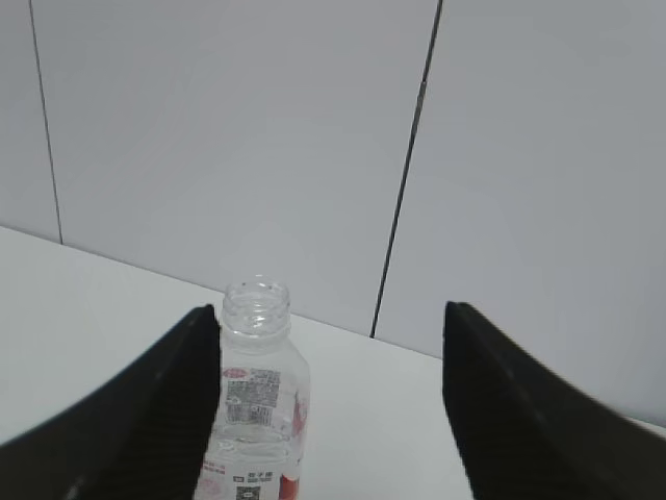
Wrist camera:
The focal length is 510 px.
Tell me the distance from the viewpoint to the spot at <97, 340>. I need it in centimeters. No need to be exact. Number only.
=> 50
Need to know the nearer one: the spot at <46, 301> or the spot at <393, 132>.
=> spot at <393, 132>
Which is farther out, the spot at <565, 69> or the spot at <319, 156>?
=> spot at <319, 156>
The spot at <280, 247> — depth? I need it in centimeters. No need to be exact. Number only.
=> 54
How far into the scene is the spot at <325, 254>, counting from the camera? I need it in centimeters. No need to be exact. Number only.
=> 53
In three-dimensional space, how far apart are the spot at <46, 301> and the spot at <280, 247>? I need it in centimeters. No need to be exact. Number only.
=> 25
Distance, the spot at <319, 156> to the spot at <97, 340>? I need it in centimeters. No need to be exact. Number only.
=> 28
